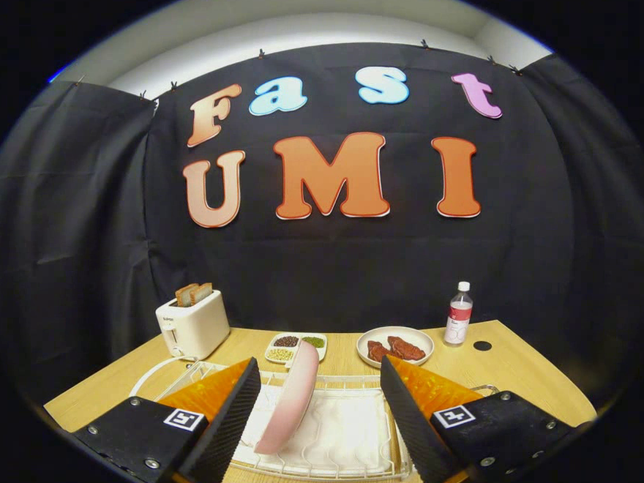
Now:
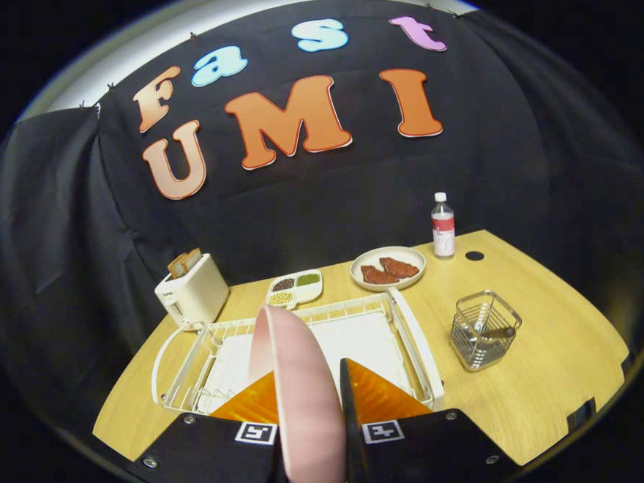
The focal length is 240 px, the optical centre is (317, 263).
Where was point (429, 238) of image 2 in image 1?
[442, 324]
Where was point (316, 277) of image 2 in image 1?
[321, 342]
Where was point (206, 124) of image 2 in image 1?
[252, 158]
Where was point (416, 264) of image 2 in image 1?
[424, 348]
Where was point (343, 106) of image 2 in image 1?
[388, 171]
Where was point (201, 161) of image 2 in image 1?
[237, 195]
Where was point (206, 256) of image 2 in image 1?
[216, 293]
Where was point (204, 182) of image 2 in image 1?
[234, 218]
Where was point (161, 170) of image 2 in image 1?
[196, 191]
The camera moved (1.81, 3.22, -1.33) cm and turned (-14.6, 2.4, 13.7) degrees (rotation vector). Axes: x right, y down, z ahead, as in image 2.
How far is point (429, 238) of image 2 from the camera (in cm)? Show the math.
In image 1: (442, 324)
Lens distortion: too large to triangulate
Estimated depth: about 74.5 cm
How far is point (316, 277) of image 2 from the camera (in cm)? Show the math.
In image 1: (321, 342)
Lens distortion: too large to triangulate
Estimated depth: about 66.4 cm
